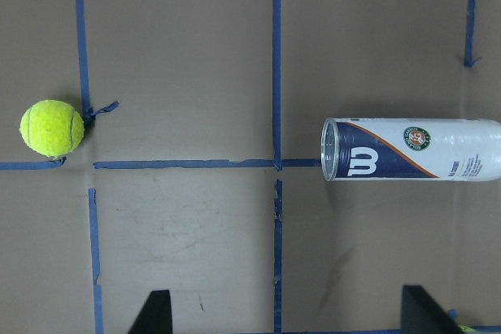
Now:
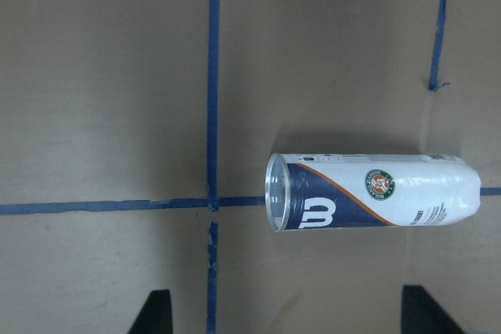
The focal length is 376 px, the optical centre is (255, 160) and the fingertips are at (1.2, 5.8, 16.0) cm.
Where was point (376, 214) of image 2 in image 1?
[415, 163]
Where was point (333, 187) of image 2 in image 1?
[375, 139]
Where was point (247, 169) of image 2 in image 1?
[306, 135]
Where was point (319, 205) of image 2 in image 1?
[364, 153]
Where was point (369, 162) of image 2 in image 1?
[408, 122]
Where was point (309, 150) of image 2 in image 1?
[358, 116]
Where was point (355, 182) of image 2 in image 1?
[395, 135]
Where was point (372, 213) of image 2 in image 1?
[411, 161]
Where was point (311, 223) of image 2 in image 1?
[358, 171]
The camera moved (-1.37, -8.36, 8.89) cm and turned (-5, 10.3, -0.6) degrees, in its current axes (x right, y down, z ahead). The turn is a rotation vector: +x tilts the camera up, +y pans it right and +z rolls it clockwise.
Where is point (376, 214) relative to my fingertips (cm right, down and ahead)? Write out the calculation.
Match in image 1: (415, 163)
Lens distortion: small
With the camera's turn undone = (415, 163) rotated by (5, -10.3, 0.6) degrees = (341, 132)
Shift in y = 132 - 214 = -82 px
Pixels from centre = 132 - 160 = -28 px
Depth = (focal length * move down - pixels from centre * move ahead) / shift = (376 * (-8.36) - (-28) * 8.89) / (-82) = (-3143.36 - (-248.92)) / (-82) = -2894.44 / (-82) = 35.3 cm
Right of the camera = (x - centre x) * depth / focal length = (376 - 255) * 35.3 / 376 = 11.4 cm
Down from the camera = (y - centre y) * depth / focal length = (214 - 160) * 35.3 / 376 = 5.1 cm
Offset = (right, down, depth) - fingertips = (11.4, 5.1, 35.3) - (1.2, 5.8, 16.0) = (10.2, -0.7, 19.3) cm
Between the fingers? no
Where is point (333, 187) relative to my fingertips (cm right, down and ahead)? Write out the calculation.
Match in image 1: (375, 139)
Lens distortion: small
With the camera's turn undone = (375, 139) rotated by (5, -10.3, 0.6) degrees = (305, 108)
Shift in y = 108 - 187 = -79 px
Pixels from centre = 108 - 160 = -52 px
Depth = (focal length * move down - pixels from centre * move ahead) / shift = (376 * (-8.36) - (-52) * 8.89) / (-79) = (-3143.36 - (-462.28)) / (-79) = -2681.08 / (-79) = 33.9 cm
Right of the camera = (x - centre x) * depth / focal length = (333 - 255) * 33.9 / 376 = 7.0 cm
Down from the camera = (y - centre y) * depth / focal length = (187 - 160) * 33.9 / 376 = 2.4 cm
Offset = (right, down, depth) - fingertips = (7.0, 2.4, 33.9) - (1.2, 5.8, 16.0) = (5.8, -3.4, 17.9) cm
Between the fingers? no
